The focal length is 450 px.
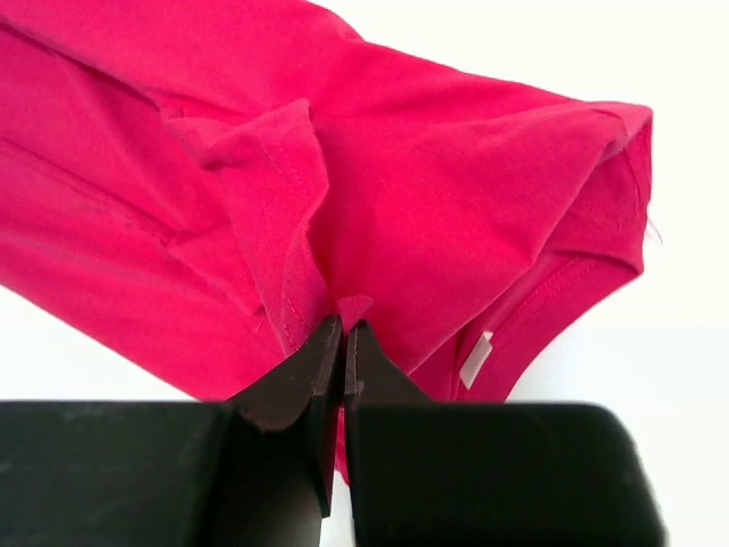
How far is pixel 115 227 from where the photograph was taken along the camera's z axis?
0.271 m

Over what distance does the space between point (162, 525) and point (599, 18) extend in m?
0.261

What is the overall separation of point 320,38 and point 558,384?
8.88 inches

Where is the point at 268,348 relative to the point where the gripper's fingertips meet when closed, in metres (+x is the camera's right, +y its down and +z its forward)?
(-0.053, 0.025, 0.126)

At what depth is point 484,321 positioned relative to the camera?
9.43 inches

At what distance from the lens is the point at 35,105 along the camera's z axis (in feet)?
0.869

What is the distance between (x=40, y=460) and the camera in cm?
3.3

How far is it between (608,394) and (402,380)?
207mm

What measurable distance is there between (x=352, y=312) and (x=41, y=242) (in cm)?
24.3

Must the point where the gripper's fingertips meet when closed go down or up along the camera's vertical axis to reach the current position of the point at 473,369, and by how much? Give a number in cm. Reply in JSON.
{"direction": "down", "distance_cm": 3.3}

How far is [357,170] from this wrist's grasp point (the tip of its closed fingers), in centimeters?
9.6

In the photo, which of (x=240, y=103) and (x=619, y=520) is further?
(x=240, y=103)

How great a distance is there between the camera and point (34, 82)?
10.31 inches

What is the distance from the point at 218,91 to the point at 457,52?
0.125 meters

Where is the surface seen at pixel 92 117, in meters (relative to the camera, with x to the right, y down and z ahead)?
(-0.161, -0.096, 0.262)

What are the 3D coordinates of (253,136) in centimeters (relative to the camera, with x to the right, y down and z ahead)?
(-5.4, -7.0, 21.6)

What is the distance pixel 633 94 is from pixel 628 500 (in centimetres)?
24.0

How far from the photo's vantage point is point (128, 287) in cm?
28.1

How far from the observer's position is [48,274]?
0.938ft

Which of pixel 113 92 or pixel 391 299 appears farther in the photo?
pixel 113 92

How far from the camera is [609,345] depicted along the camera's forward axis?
0.796 ft

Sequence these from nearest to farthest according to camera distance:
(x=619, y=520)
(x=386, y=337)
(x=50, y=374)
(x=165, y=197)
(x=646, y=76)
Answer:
(x=619, y=520) → (x=386, y=337) → (x=646, y=76) → (x=165, y=197) → (x=50, y=374)

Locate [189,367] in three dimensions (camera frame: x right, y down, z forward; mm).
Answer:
(-113, 56, 286)

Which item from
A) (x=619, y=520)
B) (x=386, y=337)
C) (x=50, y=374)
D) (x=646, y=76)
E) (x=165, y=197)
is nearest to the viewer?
(x=619, y=520)

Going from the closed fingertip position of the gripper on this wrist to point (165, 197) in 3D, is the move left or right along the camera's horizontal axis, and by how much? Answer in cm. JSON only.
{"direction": "left", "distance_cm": 11.2}

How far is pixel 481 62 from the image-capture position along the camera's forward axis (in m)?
0.222
